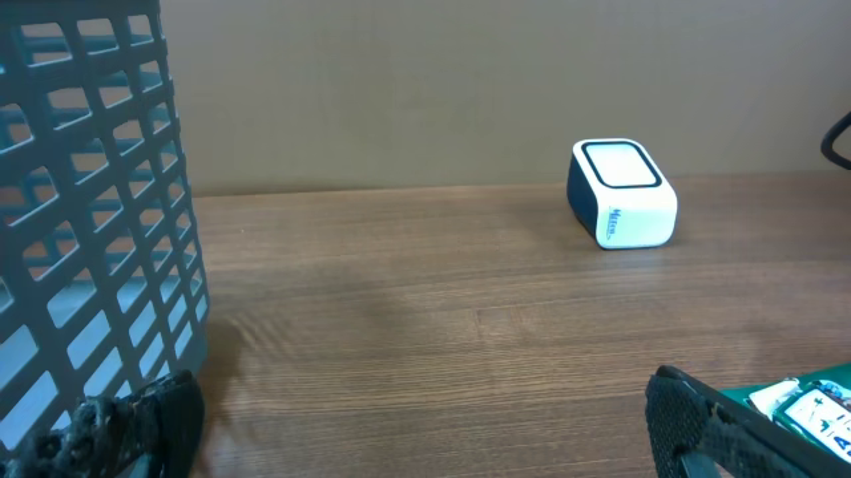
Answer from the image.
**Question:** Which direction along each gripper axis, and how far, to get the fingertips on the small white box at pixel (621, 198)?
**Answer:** Right: 0.201 metres, down: 0.086 metres, forward: 0.351 metres.

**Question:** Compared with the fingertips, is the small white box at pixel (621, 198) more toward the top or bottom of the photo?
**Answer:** Top.

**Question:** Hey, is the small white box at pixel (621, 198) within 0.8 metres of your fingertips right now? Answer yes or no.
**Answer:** Yes.

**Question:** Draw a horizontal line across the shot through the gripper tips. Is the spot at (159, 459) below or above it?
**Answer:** Below.

